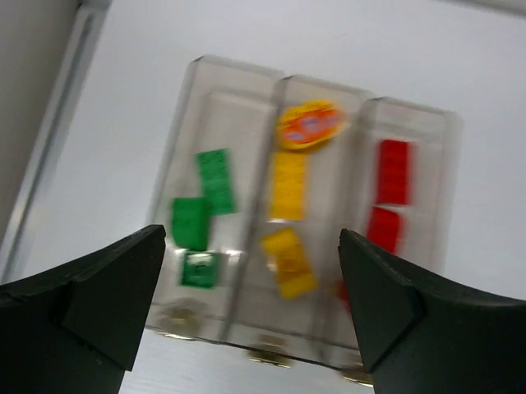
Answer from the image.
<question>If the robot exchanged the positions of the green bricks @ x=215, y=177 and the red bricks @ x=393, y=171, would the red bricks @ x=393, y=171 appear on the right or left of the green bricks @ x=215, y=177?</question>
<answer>left</answer>
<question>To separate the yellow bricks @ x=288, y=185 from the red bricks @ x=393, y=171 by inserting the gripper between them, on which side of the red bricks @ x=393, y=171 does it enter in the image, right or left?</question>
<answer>left</answer>
